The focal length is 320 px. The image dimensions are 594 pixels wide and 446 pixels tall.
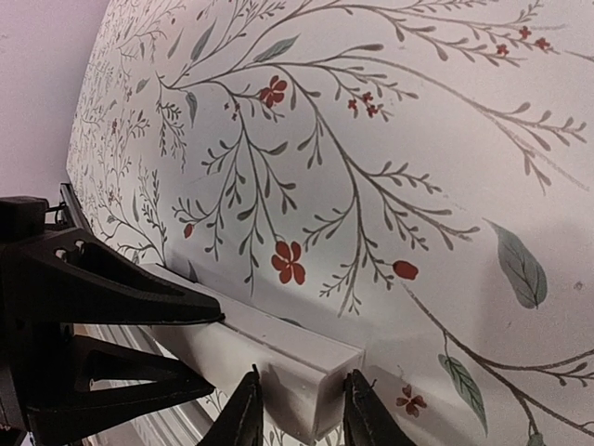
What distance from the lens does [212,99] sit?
16.3 centimetres

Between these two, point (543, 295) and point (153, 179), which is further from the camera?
point (153, 179)

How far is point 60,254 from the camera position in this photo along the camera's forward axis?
9.9 centimetres

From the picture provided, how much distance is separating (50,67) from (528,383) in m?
0.77

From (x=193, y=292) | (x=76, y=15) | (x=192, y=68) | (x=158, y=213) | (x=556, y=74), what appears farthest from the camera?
(x=76, y=15)

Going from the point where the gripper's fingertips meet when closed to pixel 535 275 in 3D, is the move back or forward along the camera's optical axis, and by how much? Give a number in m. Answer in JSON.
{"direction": "back", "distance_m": 0.026}

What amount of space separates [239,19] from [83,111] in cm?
44.2

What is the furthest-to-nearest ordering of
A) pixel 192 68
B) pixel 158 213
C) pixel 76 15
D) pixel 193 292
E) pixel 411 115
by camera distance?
pixel 76 15 → pixel 158 213 → pixel 192 68 → pixel 193 292 → pixel 411 115

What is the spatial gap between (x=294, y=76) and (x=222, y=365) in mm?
118

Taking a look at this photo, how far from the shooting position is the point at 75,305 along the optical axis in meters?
0.08

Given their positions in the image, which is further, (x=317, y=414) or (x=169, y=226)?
(x=169, y=226)

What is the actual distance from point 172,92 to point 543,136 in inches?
8.41

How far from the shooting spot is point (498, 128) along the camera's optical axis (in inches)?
2.92

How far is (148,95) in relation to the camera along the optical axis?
22.8 cm

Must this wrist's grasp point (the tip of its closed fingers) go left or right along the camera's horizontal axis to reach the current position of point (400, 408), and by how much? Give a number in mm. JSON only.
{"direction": "right", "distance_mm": 33}

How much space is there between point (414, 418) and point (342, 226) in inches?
2.81

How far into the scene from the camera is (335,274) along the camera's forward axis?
110mm

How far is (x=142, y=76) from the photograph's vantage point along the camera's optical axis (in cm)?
24.2

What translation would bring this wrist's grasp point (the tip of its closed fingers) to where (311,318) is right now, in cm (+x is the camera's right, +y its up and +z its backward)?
(0.3, 1.6, -2.3)

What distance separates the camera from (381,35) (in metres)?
0.10

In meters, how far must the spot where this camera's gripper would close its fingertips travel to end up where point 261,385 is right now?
0.01

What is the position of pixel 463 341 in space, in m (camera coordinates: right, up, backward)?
(0.048, -0.035, -0.079)

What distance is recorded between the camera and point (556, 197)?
0.210 ft

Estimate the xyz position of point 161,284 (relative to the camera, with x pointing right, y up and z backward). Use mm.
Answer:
(-55, -26, -119)

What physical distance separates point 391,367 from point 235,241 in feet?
0.29

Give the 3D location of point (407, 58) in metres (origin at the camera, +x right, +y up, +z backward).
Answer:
(0.036, 0.054, -0.091)
